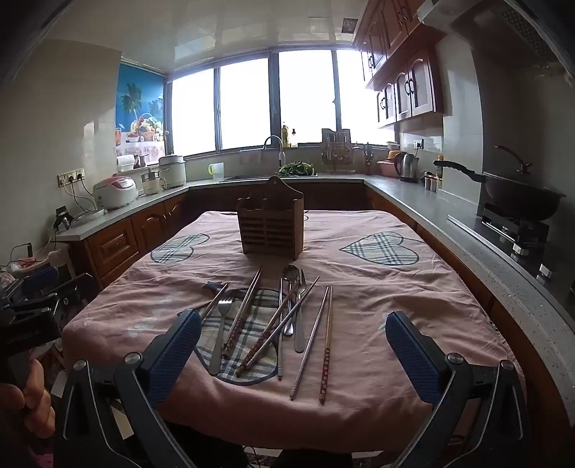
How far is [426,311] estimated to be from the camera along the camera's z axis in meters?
0.305

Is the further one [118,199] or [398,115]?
[398,115]

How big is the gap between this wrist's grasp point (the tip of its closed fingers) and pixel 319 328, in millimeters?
201

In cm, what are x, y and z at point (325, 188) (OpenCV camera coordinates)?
(24.9, -43.5, 158.8)

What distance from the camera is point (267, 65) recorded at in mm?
1828

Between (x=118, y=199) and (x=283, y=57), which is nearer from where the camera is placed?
(x=118, y=199)

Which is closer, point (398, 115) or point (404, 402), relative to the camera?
point (404, 402)

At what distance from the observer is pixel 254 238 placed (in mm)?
531

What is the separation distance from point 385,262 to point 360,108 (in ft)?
7.129

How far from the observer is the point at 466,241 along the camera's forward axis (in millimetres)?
434

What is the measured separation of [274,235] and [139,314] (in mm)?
339

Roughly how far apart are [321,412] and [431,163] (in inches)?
68.62

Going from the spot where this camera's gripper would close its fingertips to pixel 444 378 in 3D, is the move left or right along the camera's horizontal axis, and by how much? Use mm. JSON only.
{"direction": "right", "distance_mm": 54}

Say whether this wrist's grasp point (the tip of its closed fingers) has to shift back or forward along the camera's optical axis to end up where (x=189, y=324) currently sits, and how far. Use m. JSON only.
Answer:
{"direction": "back", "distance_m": 0.036}

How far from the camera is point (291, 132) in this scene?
6.557 feet

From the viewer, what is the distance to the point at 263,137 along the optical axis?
86.21 inches

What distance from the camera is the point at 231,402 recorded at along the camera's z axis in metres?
0.193

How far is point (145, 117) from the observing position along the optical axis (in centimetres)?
171.0

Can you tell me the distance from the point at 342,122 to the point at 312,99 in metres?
0.416

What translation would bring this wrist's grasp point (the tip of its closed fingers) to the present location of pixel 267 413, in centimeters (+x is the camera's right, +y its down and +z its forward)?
(-2.7, 13.8, 5.4)

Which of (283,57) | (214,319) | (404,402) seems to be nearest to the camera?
(404,402)

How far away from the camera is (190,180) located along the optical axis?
7.337 feet

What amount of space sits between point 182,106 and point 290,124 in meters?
1.389

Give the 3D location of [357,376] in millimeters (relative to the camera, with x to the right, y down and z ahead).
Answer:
(76, 151, 220)

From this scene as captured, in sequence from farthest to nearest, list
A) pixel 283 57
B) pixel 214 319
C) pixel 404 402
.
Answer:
pixel 283 57 → pixel 214 319 → pixel 404 402

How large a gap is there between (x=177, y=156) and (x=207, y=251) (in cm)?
164.2

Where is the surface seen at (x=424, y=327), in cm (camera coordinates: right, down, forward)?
(20.5, 12.4, 28.2)
